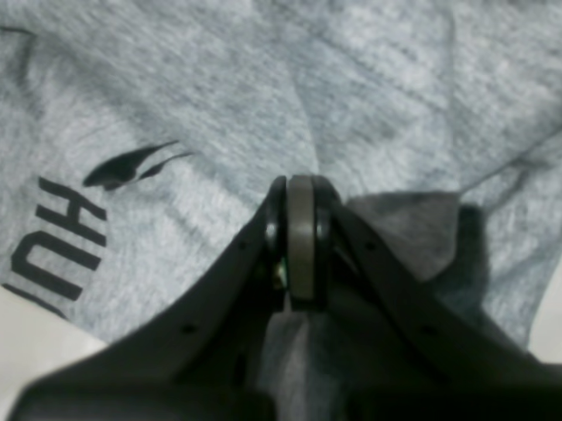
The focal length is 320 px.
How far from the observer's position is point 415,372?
0.169 ft

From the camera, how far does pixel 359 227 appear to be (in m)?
0.089

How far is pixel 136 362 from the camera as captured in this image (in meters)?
0.051

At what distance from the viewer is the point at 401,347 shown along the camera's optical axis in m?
0.057

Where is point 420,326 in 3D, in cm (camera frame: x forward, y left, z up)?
(5.7, -2.6, -2.1)

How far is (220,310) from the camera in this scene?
0.209 feet

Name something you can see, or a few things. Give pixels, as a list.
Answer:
- t-shirt (338, 87)
- lettering (55, 239)

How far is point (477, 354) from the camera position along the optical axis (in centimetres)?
5.1

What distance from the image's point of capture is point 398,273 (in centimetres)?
7.2

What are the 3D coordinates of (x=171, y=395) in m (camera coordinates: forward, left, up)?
(0.038, 0.013, -0.021)

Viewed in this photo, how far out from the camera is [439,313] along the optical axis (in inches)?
2.38
